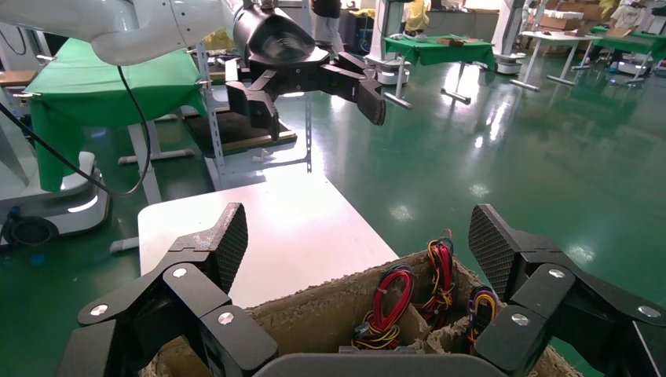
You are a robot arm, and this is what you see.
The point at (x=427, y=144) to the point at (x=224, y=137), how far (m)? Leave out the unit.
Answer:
1.862
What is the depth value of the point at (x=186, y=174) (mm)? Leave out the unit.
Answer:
2342
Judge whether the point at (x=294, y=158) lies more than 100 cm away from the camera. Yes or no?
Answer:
yes
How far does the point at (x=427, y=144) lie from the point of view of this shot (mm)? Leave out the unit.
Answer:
3072
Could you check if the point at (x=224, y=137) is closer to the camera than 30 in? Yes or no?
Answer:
no
